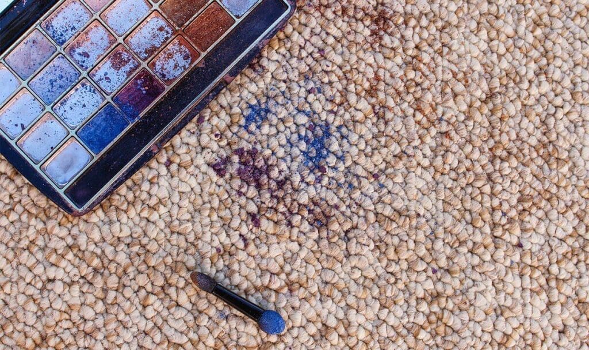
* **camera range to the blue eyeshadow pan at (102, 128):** 38.4 cm
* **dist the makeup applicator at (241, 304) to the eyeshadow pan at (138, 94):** 11.3 cm
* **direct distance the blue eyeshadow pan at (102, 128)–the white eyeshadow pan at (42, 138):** 2.9 cm
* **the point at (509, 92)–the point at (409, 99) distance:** 5.4 cm
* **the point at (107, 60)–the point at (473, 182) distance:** 19.5 cm
